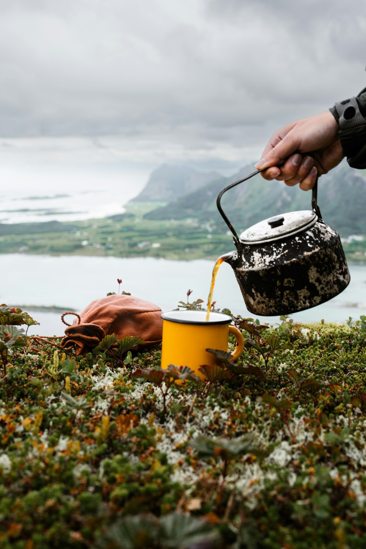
In three-dimensional space, how far apart are the kettle wire handle at (249,176) and the kettle lid at (279,227) (cm)? Just the number.
7.3
From where this photo was taken, how far away is the kettle wire handle at (249,176) (cm)? Just the number.
73.4
i need the depth for the metal kettle at (287,261)
Answer in cm. Just the number.
70.2
Could you tell me how far apart the surface at (312,127) and the yellow enamel mug at (196,338) really are (cm)? Just the number.
31.7
Let me know the depth of the kettle lid at (279,227). Answer in cm. Just the number.
73.2
Does the camera see the green leaf at (224,447) at a greater distance than the yellow enamel mug at (196,338)? Write 1 for yes and 0 for no.
0
I'd like to know which is nearer the camera: the surface at (247,255) or the surface at (86,459).
surface at (86,459)
